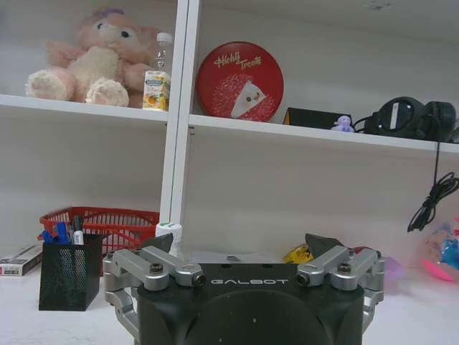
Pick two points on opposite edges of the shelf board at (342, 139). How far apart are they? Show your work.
Physical size ≈ 50.0 cm
Endpoints: (188, 123), (435, 150)
Size in the image = √((435 − 188)² + (150 − 123)²) = 248 px
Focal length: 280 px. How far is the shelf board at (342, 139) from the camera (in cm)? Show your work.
Depth = focal length × physical size / size in the image = 280 × 50.0 / 248 = 56.5 cm
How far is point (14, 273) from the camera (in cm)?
55.3
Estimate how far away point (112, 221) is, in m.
0.733
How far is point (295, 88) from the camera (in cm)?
77.6
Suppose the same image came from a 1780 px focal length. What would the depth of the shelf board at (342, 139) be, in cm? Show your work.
Depth = focal length × physical size / size in the image = 1780 × 50.0 / 248 = 358.9 cm
